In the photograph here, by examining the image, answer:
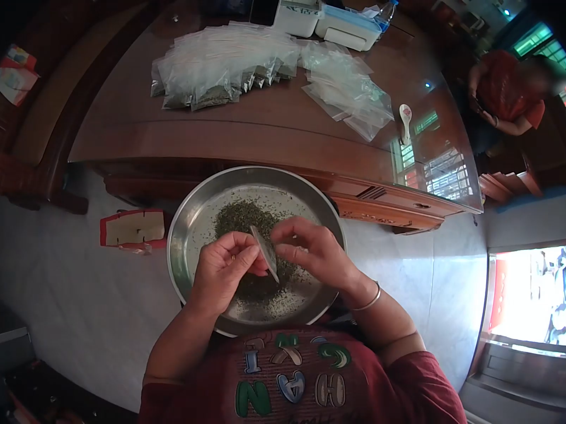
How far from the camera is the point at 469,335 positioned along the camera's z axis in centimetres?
101.5

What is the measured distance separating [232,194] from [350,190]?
39.3cm

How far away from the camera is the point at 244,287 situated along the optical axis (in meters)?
0.374

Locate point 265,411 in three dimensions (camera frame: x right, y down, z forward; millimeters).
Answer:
(-20, 207, 154)

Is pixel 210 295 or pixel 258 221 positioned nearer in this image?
pixel 210 295

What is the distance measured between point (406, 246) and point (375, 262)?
0.230 meters

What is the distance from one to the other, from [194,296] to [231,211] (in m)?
0.232

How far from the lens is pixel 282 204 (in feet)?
1.508

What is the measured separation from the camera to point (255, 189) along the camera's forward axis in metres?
0.466

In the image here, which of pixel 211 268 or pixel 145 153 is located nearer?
pixel 211 268

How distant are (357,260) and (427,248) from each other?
50.2cm

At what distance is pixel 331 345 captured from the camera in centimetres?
23.4

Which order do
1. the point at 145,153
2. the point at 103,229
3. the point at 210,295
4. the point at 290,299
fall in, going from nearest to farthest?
the point at 210,295 → the point at 290,299 → the point at 145,153 → the point at 103,229

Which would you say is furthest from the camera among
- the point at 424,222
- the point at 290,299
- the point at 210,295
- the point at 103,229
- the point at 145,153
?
the point at 424,222

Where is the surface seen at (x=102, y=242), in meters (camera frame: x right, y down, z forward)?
(-0.611, 0.082, 0.538)

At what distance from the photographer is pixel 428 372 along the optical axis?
0.165 m

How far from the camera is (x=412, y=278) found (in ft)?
3.263

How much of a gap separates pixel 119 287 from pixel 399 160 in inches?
153.04

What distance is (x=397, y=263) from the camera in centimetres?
99.2

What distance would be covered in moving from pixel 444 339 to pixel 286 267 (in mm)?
1424

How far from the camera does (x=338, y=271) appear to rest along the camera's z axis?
25.6cm

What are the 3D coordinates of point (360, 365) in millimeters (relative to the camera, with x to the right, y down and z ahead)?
(89, 173, 190)
